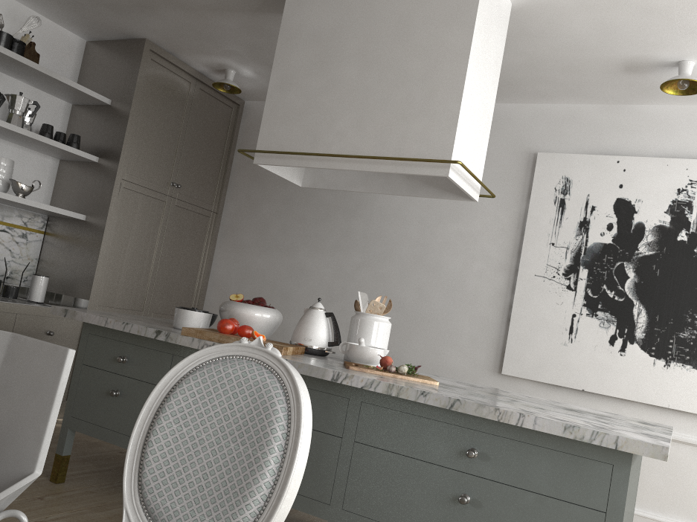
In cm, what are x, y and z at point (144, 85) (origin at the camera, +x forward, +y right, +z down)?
(415, -128, -111)

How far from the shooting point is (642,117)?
371 cm

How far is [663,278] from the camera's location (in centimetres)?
349

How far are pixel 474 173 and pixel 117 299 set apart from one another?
2.53 m

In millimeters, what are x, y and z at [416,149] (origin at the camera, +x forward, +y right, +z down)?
(2539, 260, -430)

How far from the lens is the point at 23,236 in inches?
161

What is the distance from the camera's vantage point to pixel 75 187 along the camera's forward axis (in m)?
4.16

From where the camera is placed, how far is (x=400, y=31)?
104 inches

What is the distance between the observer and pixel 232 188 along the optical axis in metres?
4.93

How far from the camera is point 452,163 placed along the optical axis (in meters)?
2.40

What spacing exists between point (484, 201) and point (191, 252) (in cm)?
210

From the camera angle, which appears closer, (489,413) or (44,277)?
(489,413)

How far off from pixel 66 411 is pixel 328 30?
1957 mm

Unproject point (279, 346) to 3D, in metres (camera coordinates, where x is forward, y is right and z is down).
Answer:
(2.37, -0.25, 0.31)

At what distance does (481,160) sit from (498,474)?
4.45 feet

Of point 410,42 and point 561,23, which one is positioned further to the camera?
point 561,23

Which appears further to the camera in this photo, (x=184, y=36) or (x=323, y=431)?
(x=184, y=36)

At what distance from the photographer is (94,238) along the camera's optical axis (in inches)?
158

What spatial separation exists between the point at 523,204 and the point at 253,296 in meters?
1.97

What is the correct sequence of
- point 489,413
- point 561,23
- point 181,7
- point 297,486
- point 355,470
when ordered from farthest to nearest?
point 181,7 → point 561,23 → point 355,470 → point 489,413 → point 297,486

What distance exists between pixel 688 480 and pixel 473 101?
2.24m

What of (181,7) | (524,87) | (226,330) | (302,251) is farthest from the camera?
(302,251)

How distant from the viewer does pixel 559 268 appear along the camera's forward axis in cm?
374
